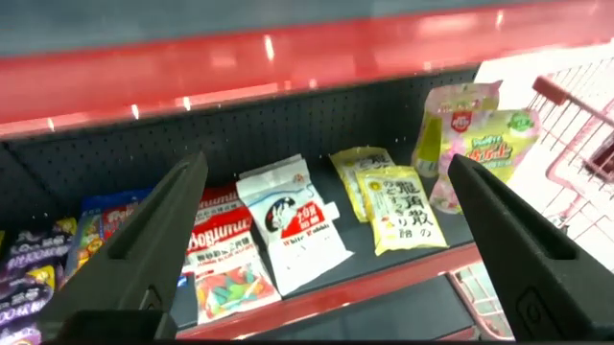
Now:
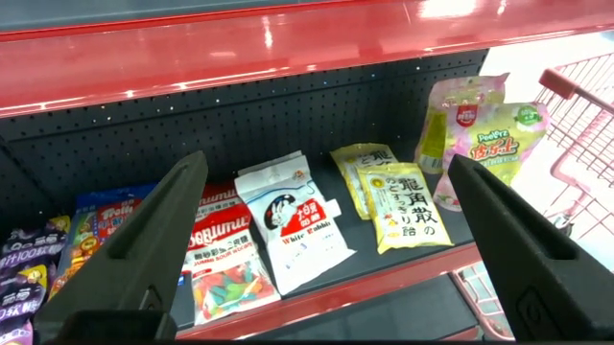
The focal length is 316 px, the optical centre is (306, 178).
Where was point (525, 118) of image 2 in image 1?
[517, 124]
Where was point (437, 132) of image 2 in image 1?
[434, 137]
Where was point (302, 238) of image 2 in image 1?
[302, 240]
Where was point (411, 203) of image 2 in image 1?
[407, 206]
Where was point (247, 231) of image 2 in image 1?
[248, 233]
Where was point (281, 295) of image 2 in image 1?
[281, 296]
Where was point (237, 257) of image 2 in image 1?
[239, 258]
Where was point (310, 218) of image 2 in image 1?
[309, 220]
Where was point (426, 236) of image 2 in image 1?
[422, 238]
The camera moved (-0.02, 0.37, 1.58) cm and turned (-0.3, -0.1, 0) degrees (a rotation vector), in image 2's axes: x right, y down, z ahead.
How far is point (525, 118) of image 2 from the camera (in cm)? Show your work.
Same point in image 1: (517, 124)
Lens distortion: small
With the camera's turn undone = (517, 124) rotated by (0.3, 0.1, 0) degrees = (518, 122)
Parallax in x = 518 − 525 = -7 px, too small to triangulate
Estimated depth ≈ 51.4 cm
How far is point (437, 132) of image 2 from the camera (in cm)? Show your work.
Same point in image 1: (434, 137)
Lens distortion: small
With the camera's turn undone = (434, 137) rotated by (0.3, 0.1, 0) degrees = (435, 135)
Parallax in y = 135 − 132 = 3 px, too small to triangulate
Estimated depth ≈ 58.0 cm
